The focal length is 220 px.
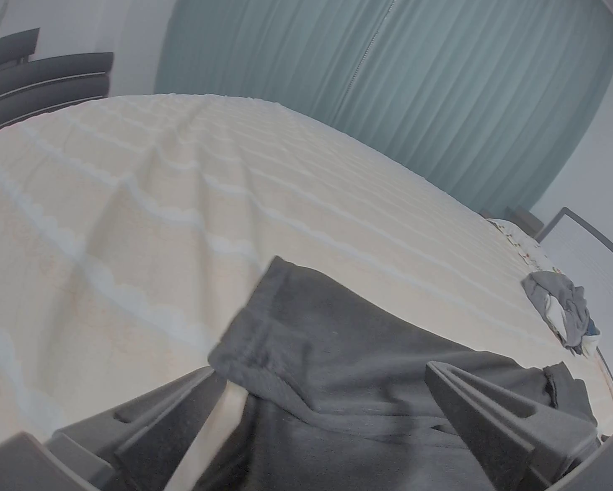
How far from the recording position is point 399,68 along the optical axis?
1.109m

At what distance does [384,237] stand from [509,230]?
1.325 m

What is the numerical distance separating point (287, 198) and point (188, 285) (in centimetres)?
16.5

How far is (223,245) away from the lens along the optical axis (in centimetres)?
16.7

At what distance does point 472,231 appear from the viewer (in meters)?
0.625

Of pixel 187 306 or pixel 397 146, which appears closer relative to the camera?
pixel 187 306

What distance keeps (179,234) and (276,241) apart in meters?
0.080

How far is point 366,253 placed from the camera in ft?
0.781

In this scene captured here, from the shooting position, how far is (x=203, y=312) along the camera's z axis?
0.397 ft

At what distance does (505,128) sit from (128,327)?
1.954m

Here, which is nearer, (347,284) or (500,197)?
(347,284)

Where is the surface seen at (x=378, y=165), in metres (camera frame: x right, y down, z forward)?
(0.251, -0.286, 0.729)

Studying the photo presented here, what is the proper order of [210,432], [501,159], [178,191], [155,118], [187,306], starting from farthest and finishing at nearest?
[501,159]
[155,118]
[178,191]
[187,306]
[210,432]

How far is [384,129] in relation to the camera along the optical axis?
1.338 m

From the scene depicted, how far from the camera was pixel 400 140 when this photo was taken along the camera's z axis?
134.4 centimetres

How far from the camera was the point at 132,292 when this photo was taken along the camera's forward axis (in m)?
0.108

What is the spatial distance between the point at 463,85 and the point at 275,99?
127.8 centimetres

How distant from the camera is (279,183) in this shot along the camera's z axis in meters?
0.286

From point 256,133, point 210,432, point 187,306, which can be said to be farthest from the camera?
point 256,133

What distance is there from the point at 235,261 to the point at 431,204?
2.157 ft

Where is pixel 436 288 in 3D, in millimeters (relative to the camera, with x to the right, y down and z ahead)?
(161, 52, 238)

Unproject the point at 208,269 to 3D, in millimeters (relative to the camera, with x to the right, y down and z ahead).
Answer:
(-69, 16, 145)
